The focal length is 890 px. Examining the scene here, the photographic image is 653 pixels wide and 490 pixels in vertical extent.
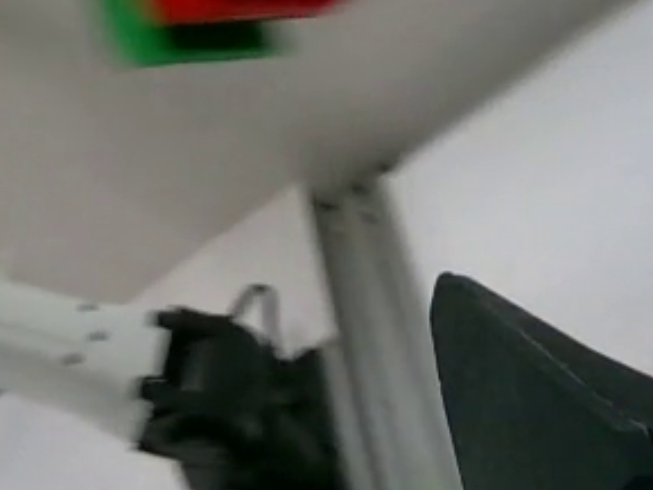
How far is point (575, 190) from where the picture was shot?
606mm

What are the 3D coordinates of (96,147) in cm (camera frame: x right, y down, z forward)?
(-20.3, -8.5, 75.8)

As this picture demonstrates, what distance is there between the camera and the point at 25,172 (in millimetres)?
764

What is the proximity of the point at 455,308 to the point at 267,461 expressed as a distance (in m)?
0.42

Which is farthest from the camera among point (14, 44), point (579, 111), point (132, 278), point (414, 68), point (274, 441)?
point (132, 278)

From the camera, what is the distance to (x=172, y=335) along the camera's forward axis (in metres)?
0.51

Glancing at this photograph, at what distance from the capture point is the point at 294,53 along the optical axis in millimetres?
730

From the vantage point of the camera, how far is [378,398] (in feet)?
2.00

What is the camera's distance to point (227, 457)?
507mm

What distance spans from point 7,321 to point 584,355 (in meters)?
0.42

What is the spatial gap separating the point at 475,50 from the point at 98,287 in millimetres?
413

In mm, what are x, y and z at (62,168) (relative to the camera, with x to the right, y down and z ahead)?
(-236, -68, 767)

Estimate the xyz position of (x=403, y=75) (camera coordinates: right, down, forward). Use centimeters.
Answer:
(6.3, -14.3, 75.3)

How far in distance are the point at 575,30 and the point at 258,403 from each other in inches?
16.78

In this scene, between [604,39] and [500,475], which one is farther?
[604,39]

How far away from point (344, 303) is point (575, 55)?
25.5 cm

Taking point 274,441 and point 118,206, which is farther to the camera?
point 118,206

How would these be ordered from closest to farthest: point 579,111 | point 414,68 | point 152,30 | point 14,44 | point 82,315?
1. point 152,30
2. point 82,315
3. point 579,111
4. point 14,44
5. point 414,68

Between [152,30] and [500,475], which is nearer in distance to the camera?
[500,475]

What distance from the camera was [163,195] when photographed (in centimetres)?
79.6

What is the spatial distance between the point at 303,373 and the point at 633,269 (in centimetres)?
23.5

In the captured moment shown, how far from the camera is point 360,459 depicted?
58.0 centimetres

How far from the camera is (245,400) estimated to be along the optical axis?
510 mm
